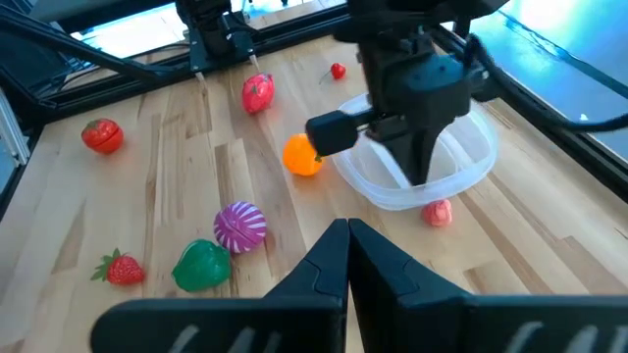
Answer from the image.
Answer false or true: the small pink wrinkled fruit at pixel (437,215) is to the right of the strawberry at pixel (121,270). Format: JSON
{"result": "true"}
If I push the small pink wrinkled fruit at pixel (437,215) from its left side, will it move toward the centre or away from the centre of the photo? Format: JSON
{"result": "away from the centre"}
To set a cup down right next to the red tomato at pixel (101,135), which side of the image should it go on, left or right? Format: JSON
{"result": "left"}
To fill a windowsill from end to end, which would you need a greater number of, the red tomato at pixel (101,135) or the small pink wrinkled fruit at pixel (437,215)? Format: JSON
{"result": "the small pink wrinkled fruit"}
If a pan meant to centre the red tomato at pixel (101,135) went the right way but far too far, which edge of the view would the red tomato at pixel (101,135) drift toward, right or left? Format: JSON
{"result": "right"}
